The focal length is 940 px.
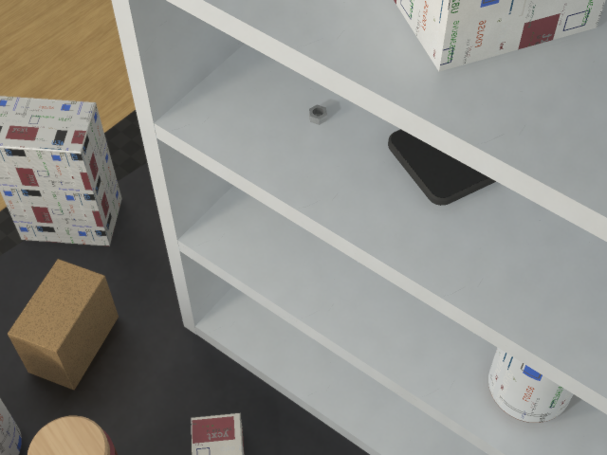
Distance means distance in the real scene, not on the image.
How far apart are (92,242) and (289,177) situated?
0.421 meters

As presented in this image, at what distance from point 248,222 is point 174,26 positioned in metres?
0.228

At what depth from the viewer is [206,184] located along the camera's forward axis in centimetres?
82.3

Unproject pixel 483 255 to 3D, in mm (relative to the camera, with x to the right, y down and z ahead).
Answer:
(122, 19, 636)

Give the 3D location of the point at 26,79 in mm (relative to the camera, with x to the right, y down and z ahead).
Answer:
(-722, -387, 2478)

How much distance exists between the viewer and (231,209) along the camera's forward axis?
2.792 feet

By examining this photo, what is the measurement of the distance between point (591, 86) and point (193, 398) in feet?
1.808

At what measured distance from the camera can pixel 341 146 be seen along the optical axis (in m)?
0.693

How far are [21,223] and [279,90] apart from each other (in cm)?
41.6

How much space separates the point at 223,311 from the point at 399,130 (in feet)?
1.158

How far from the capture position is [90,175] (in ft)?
3.095

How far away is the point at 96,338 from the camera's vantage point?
947mm

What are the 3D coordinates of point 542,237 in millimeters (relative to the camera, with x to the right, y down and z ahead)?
(165, 7, 645)

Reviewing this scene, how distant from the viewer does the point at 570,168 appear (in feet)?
1.584

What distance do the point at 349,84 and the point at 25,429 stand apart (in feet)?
1.833

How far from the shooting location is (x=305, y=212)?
65.8cm

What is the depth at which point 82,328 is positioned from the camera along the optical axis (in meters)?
0.909

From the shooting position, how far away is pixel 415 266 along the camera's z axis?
63.1 cm
